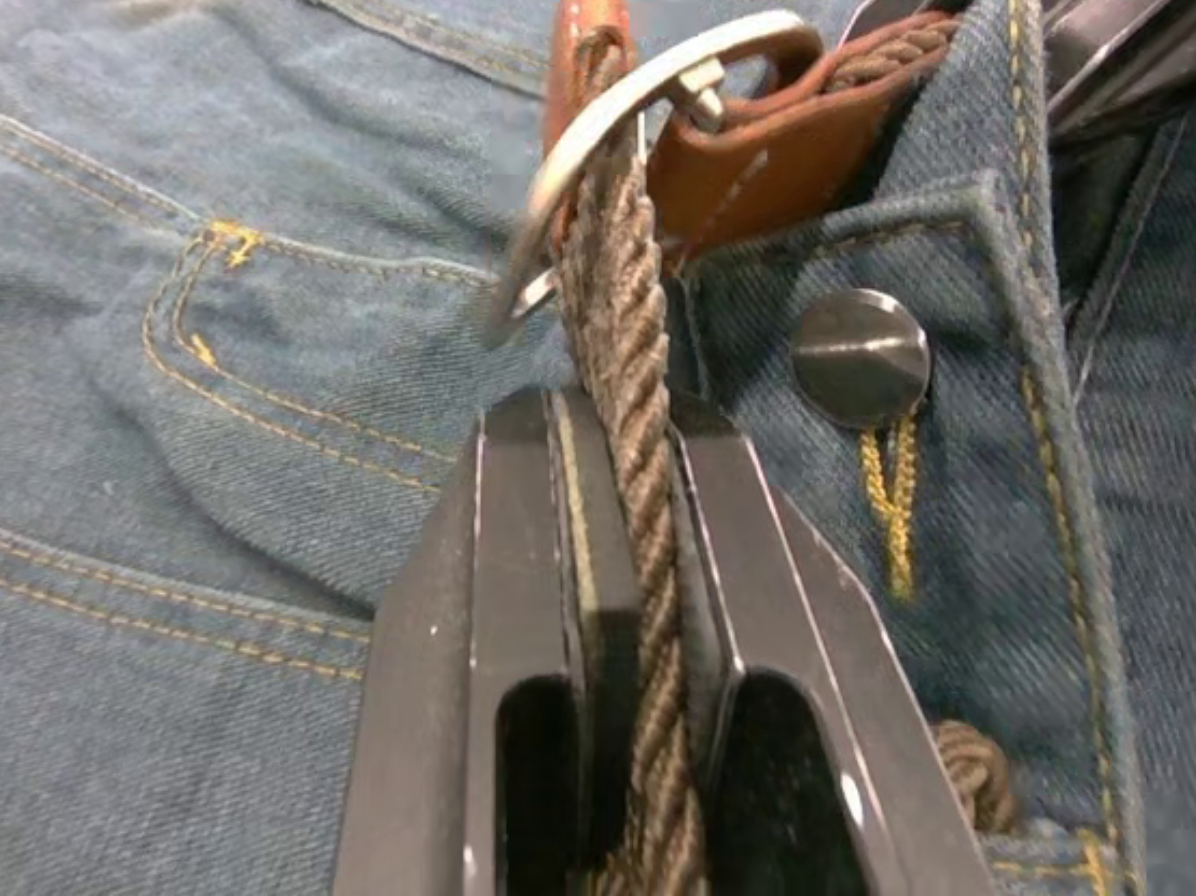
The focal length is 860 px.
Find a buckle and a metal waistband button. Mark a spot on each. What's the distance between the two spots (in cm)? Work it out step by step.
Buckle: at (613, 134), depth ~ 8.0 cm
Metal waistband button: at (860, 354), depth ~ 9.5 cm
Gap across the image ~ 3.5 cm
Depth gap = 9.5 - 8.0 = 1.5 cm
Distance = sqrt(gap across the image**2 + depth gap**2) = sqrt(3.5**2 + 1.5**2) = 3.8 cm
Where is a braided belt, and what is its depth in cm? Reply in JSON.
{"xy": [621, 328], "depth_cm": 7.4}
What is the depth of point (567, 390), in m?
0.079
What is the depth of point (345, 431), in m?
0.118
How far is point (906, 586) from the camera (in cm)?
9.1
